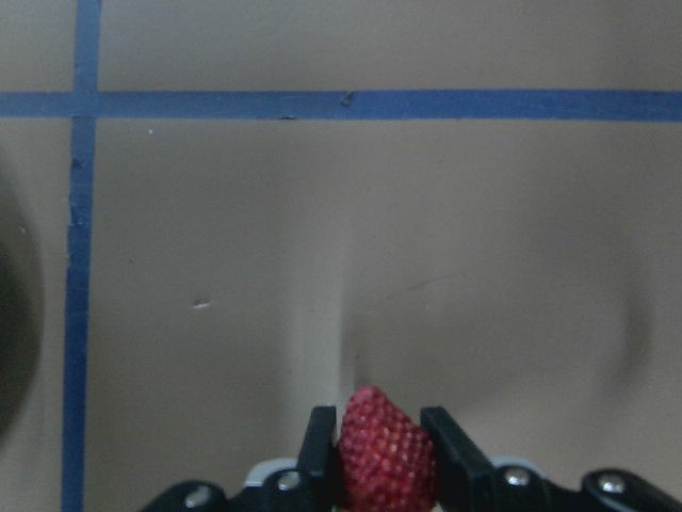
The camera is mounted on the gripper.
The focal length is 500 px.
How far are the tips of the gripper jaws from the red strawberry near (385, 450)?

3.0 centimetres

